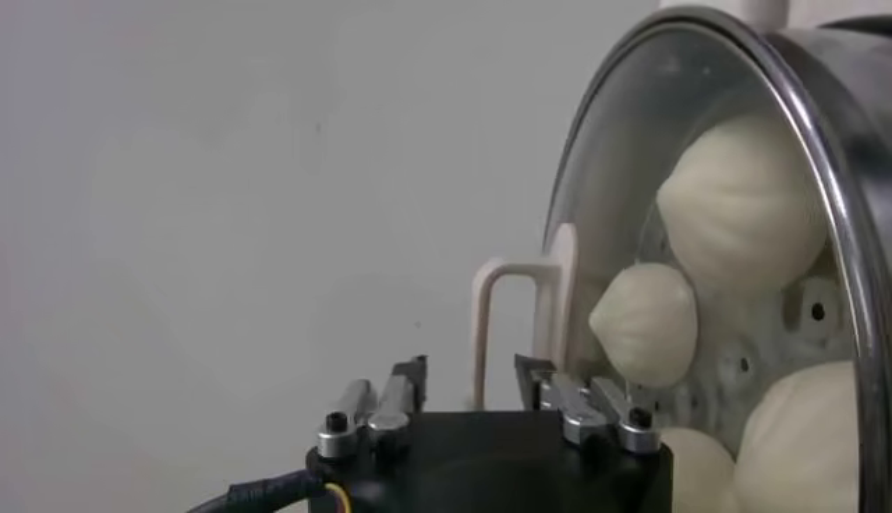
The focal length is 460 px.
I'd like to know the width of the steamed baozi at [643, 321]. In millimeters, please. 62mm.
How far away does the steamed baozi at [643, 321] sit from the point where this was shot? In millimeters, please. 280mm.
